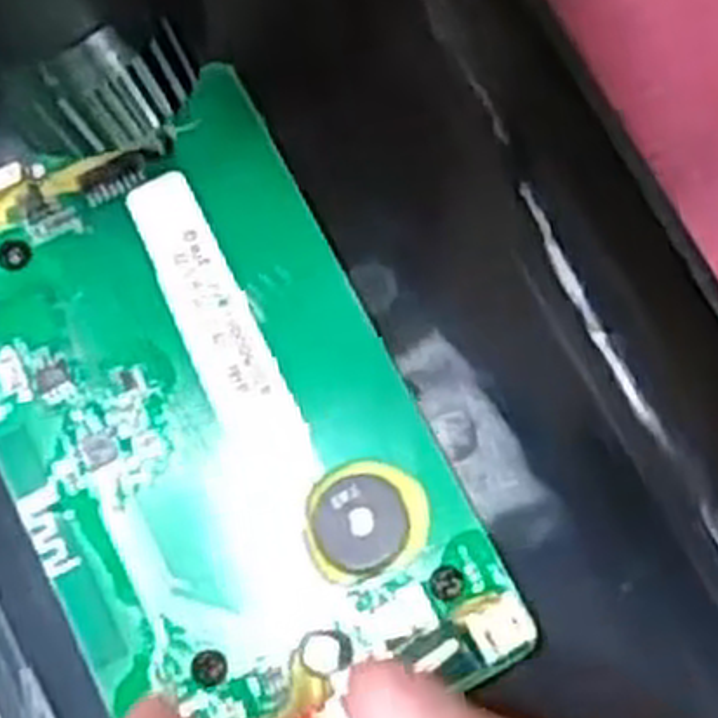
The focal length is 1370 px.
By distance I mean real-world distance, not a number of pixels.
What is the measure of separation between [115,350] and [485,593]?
6.9 centimetres

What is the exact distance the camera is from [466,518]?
8.21 inches

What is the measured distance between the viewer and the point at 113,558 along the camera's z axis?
21.3 centimetres

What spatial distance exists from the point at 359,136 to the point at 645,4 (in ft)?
0.18

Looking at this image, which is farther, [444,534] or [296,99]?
[296,99]

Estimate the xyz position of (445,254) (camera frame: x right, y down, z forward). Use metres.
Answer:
(0.014, -0.017, 0.225)

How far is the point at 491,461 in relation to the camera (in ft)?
0.70

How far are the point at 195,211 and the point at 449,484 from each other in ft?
0.20

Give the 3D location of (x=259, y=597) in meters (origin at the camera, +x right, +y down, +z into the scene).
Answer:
(-0.014, 0.035, 0.209)

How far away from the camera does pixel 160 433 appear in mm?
216

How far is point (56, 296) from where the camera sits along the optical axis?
0.727 ft

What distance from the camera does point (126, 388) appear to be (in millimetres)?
218

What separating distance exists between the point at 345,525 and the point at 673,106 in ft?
0.29

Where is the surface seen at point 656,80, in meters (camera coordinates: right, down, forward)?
(0.050, -0.047, 0.226)

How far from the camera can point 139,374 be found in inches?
8.59

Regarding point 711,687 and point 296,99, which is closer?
point 711,687

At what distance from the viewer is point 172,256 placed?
8.69 inches

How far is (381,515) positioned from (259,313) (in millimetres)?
38

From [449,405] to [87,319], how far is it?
0.06 meters

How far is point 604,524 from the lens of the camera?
21.2 centimetres

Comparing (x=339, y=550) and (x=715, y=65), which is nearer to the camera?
(x=339, y=550)
